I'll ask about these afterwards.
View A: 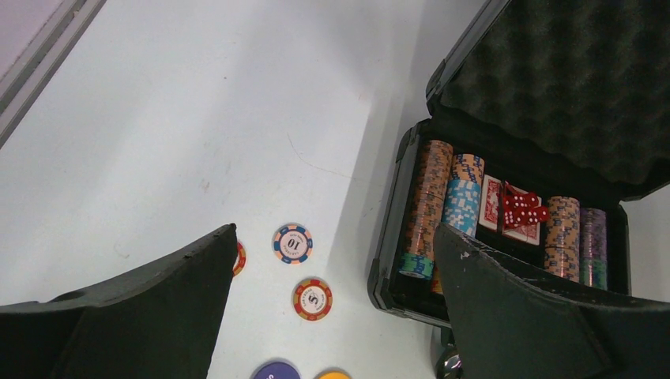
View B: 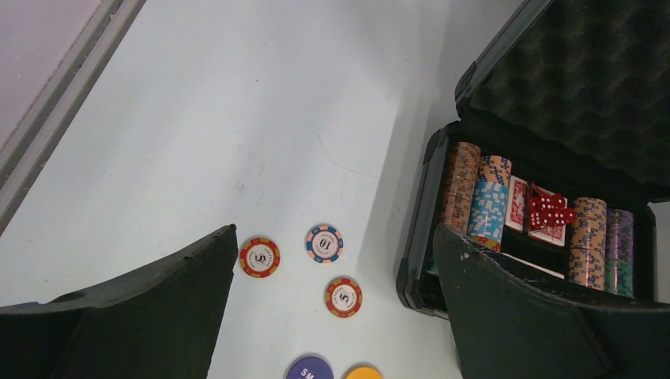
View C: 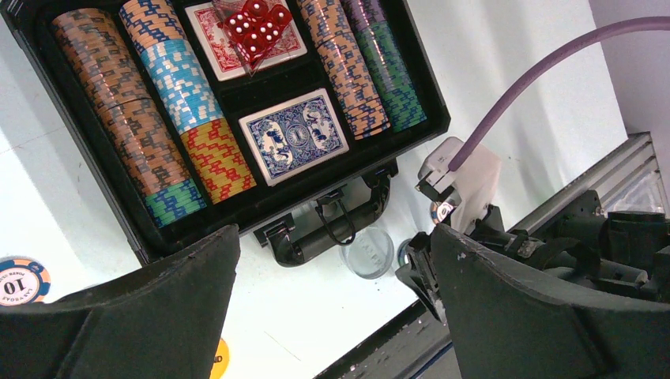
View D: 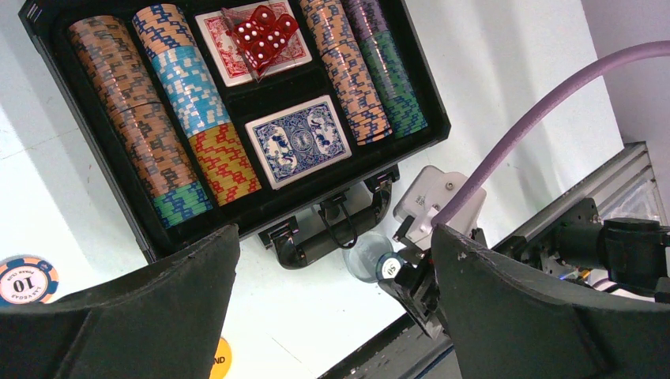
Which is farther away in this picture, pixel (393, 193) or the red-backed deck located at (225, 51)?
Pixel (393, 193) lies farther out.
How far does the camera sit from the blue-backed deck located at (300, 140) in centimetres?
The blue-backed deck located at (300, 140) sits about 32.6 centimeters away.
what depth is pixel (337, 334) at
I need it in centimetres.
Close to 36.3 centimeters.
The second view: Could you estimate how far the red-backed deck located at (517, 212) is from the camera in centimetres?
Its depth is about 41.4 centimeters.
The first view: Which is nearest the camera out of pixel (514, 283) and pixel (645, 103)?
Pixel (514, 283) is nearer the lens.
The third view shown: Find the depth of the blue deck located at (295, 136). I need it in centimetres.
Approximately 31.7 centimeters.
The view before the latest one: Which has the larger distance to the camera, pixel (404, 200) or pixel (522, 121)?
Pixel (522, 121) is farther.
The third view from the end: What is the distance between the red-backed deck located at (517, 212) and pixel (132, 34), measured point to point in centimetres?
They're about 48.6 centimeters apart.
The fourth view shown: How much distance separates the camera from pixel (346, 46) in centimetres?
It's 33.4 centimeters away.
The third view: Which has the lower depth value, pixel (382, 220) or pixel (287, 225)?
The closer one is pixel (287, 225).
